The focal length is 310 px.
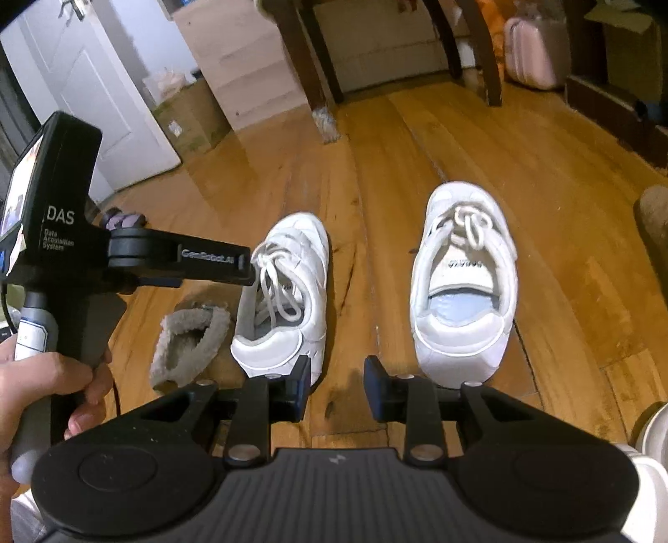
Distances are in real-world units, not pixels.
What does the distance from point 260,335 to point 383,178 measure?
36.1 cm

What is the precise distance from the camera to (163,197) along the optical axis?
0.88 m

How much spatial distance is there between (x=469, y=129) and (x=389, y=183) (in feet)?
0.80

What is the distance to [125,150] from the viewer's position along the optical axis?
1.09m

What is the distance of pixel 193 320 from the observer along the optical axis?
30.6cm

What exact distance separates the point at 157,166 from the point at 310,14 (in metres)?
0.84

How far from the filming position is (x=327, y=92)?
3.010ft

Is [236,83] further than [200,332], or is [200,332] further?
[236,83]

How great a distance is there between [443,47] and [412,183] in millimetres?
738

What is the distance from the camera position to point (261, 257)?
1.007 ft

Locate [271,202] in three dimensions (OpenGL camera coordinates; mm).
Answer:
(-120, 164, -588)

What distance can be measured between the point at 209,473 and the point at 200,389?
1.53 inches

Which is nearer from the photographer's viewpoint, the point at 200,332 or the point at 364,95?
the point at 200,332

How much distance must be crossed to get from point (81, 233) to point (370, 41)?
1.05 m

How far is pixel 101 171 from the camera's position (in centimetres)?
126.1

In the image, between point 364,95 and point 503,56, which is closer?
point 503,56

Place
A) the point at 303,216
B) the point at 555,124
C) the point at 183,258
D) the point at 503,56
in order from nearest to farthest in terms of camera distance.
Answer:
the point at 183,258
the point at 303,216
the point at 555,124
the point at 503,56

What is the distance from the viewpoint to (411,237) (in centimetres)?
40.3

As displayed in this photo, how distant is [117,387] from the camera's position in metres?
0.41

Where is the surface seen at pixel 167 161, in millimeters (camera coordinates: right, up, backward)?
(-659, 500, -1069)

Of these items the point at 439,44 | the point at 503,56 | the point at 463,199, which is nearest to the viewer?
the point at 463,199

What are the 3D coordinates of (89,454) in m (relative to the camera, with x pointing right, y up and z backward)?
(-0.051, -0.035, -0.045)

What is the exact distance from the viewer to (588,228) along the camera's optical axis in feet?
1.01
